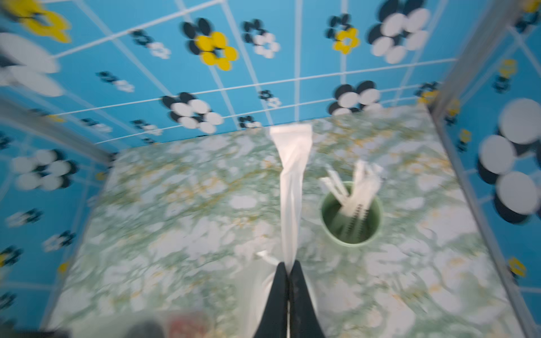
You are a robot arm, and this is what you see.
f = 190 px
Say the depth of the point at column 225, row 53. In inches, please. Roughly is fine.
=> Looks like 17 inches.
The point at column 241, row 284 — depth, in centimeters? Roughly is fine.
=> Estimated at 45 centimeters.
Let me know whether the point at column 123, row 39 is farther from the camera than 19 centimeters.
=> Yes.
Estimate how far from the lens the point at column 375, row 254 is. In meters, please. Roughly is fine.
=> I'd say 0.43 meters.
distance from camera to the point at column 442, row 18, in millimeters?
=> Approximately 390 millimeters.
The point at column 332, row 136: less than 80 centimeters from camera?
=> Yes.
